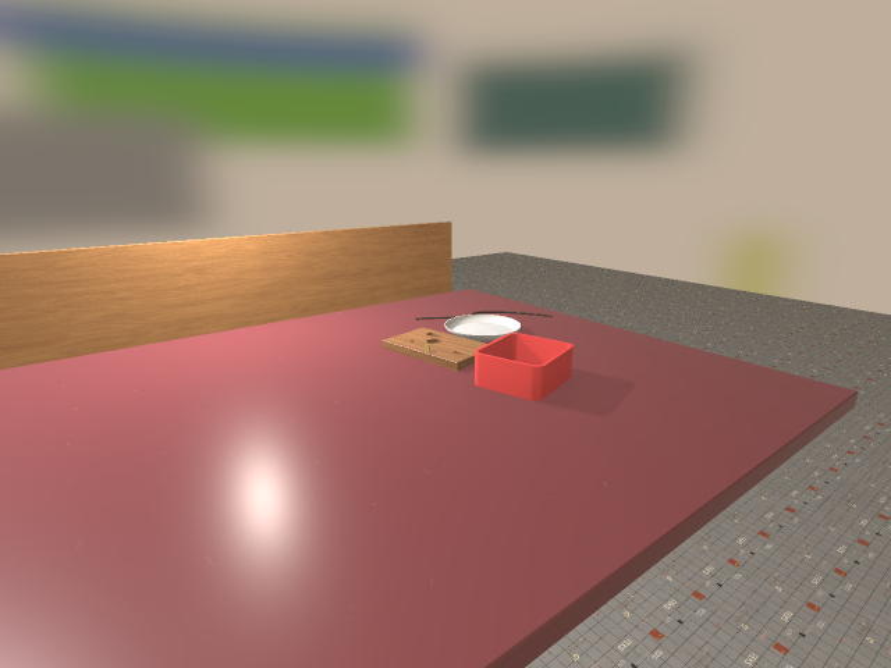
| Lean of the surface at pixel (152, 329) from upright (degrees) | 0 |
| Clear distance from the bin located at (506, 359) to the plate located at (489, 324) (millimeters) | 102 |
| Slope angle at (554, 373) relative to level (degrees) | 90 |
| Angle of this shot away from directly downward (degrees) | 73 |
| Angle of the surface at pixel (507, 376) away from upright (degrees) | 0 |
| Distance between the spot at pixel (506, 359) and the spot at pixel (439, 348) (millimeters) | 206 |
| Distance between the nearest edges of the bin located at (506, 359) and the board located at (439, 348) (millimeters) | 44 |
